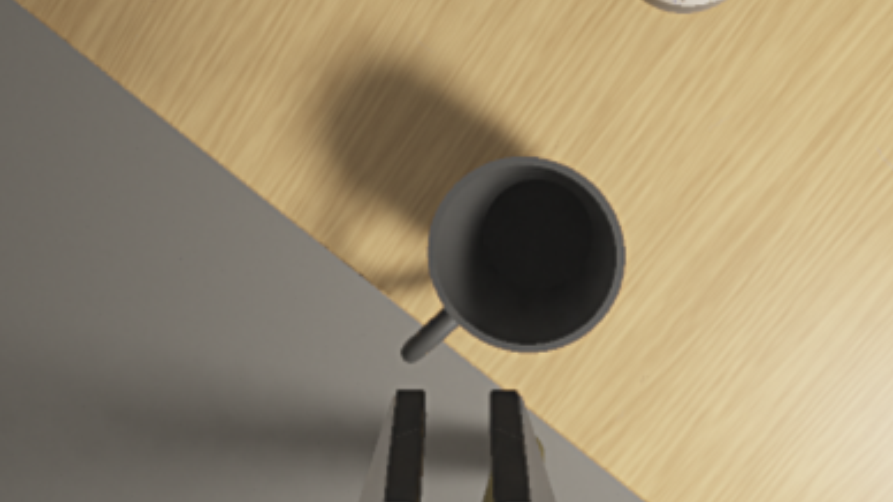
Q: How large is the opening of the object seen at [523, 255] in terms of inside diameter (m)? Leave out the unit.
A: 0.07
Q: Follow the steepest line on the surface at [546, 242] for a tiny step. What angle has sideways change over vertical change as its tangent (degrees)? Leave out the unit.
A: 90
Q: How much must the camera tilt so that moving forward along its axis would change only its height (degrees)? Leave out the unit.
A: 15
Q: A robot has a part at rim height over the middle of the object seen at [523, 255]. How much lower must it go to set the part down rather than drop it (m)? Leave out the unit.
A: 0.08
